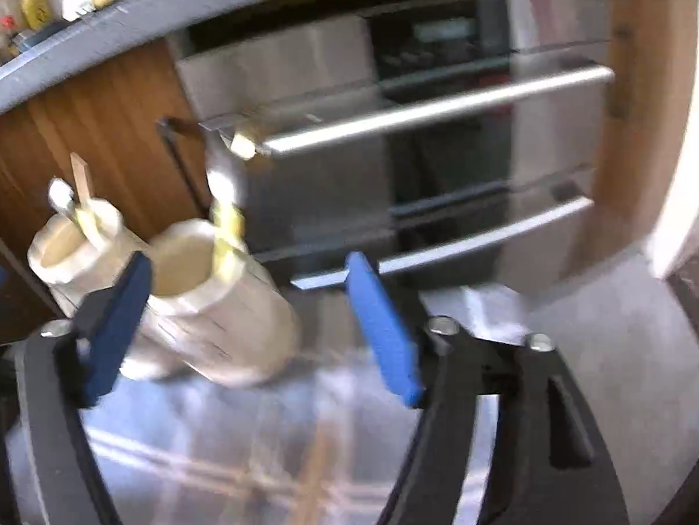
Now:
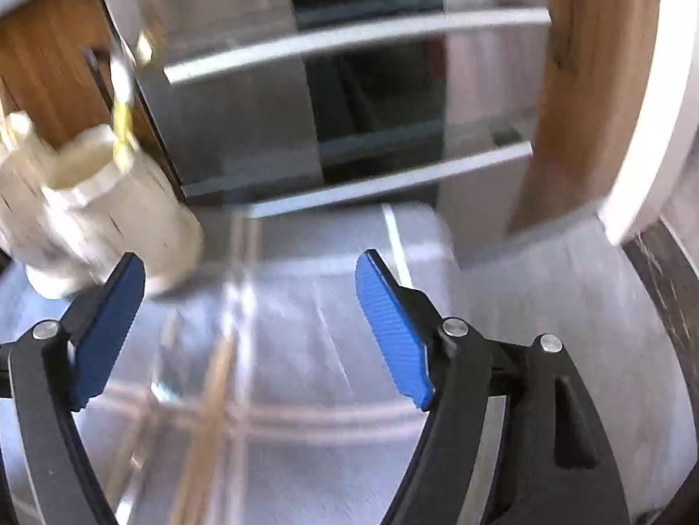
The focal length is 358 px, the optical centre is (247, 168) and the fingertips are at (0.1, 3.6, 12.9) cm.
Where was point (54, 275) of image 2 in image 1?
[144, 361]
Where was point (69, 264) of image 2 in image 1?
[159, 351]
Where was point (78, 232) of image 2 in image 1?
[181, 334]
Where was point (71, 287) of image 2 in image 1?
[159, 370]
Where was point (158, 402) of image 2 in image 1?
[255, 483]
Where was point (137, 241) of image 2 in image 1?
[242, 341]
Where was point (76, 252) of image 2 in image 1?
[174, 347]
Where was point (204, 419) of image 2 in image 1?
[301, 496]
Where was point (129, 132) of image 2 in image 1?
[236, 238]
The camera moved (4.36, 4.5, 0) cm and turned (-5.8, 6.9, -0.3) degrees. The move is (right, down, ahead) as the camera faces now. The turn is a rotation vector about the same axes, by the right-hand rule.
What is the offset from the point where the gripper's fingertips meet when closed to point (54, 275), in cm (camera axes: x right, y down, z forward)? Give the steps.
In image 1: (144, 361)
Lens distortion: too large to triangulate
Depth ≈ 27.0 cm
Right of the camera ≈ -16.8 cm
Down from the camera ≈ 9.4 cm
Offset = (right, down, depth) − fingertips = (-16.8, 9.4, 27.0) − (0.1, 3.6, 12.9) = (-16.9, 5.8, 14.1) cm
Between the fingers? no
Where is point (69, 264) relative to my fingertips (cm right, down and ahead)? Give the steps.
In image 1: (159, 351)
Lens distortion: too large to triangulate
Depth ≈ 26.5 cm
Right of the camera ≈ -14.8 cm
Down from the camera ≈ 8.0 cm
Offset = (right, down, depth) − fingertips = (-14.8, 8.0, 26.5) − (0.1, 3.6, 12.9) = (-14.9, 4.4, 13.6) cm
Between the fingers? no
